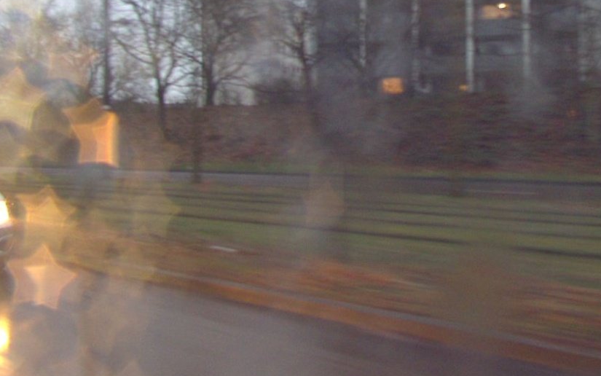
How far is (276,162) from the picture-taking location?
119 ft

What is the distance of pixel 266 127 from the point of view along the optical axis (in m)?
41.0

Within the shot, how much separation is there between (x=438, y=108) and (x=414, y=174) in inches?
257

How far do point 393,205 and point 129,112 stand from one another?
133ft

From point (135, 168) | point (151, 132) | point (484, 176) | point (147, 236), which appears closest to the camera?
point (147, 236)

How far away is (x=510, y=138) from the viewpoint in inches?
1146

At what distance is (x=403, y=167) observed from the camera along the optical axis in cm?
3052

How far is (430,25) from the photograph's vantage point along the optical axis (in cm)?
3680

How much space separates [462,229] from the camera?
437 inches

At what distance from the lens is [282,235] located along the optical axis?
10.7 metres

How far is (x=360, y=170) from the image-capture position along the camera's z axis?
3162 centimetres

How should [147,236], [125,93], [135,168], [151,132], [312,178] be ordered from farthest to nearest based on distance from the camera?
[125,93] → [151,132] → [135,168] → [312,178] → [147,236]

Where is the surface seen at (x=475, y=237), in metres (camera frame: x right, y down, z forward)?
(2.45, 0.66, 10.08)

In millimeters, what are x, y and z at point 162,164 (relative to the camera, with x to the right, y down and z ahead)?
(-7698, -1362, 41811)

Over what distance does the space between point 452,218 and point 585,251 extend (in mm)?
4298

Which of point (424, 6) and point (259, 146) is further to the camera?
point (259, 146)

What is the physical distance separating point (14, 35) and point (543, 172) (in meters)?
39.2

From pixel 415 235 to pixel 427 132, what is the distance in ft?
75.0

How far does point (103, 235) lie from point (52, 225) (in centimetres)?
235

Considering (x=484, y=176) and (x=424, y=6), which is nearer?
(x=484, y=176)

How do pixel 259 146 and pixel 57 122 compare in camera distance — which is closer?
pixel 259 146

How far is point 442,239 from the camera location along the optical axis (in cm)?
994

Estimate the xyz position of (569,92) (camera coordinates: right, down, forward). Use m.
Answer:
(11.63, -4.02, 30.47)
